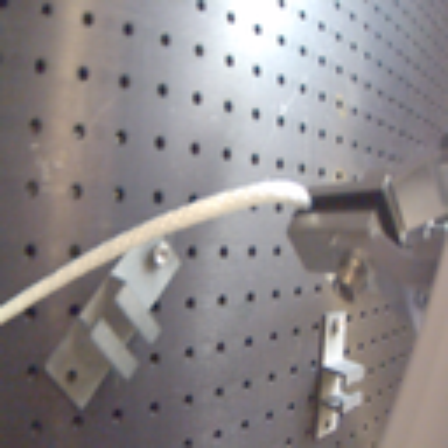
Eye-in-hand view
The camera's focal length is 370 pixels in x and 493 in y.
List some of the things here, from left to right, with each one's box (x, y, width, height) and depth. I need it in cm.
- silver metal bracket: [46, 242, 132, 168], 19.0 cm
- silver metal bracket: [315, 312, 49, 126], 29.8 cm

